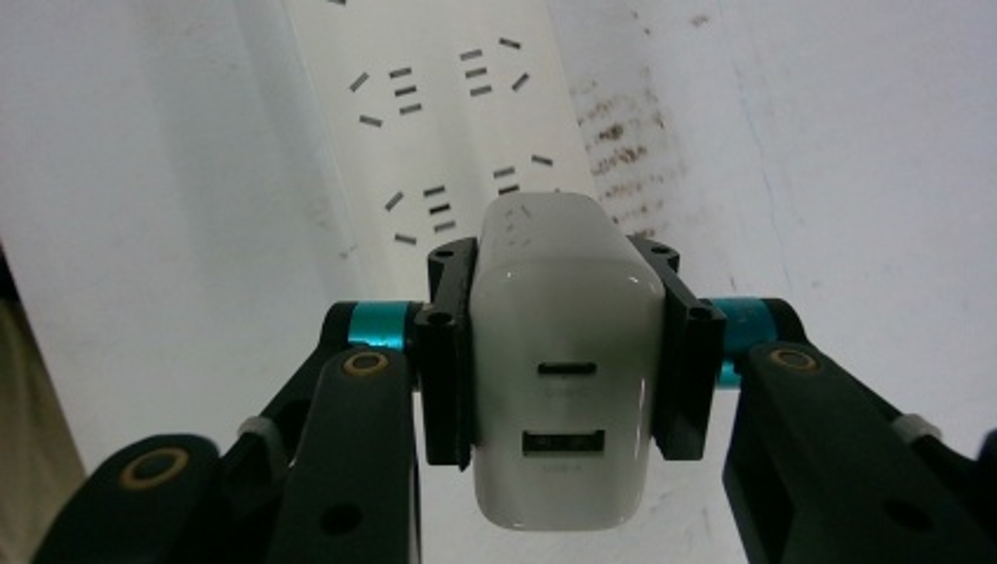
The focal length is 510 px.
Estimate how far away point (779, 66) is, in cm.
21.5
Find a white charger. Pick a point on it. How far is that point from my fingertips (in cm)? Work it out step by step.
Where the fingertips would meet: at (538, 311), depth: about 11.2 cm
White charger: at (565, 377), depth: about 8.3 cm
Forward = object depth - fingertip depth = 8.3 - 11.2 = -2.9 cm
Right of the fingertips: about 0.2 cm
Down from the fingertips: about 0.9 cm
Distance = sqrt(forward^2 + right^2 + down^2) = sqrt((-2.9)^2 + 0.2^2 + 0.9^2) = 3.0 cm
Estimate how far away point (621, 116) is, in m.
0.210
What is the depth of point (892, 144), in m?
0.223
